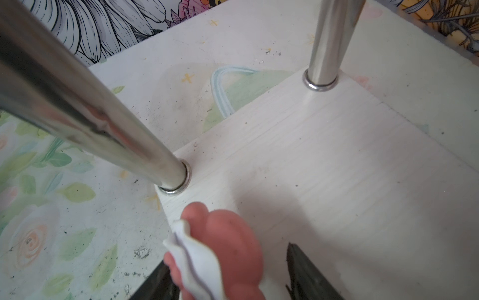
[request] Would the gripper have to move left or right to meet the metal leg at (104, 124)? Answer in a sentence.
[reply] To grasp the metal leg at (104, 124), the jaws have to slide left.
[request] Along the gripper's pointing direction, would the metal leg at (104, 124) lie beyond a 2 centimeters advance? Reply YES or NO.
[reply] NO
[request] In image space from the wrist cam, does the gripper go up or down toward the metal leg at (104, 124)? Answer in a sentence.
[reply] In this camera frame, the fingers aim at the metal leg at (104, 124) once they move up.
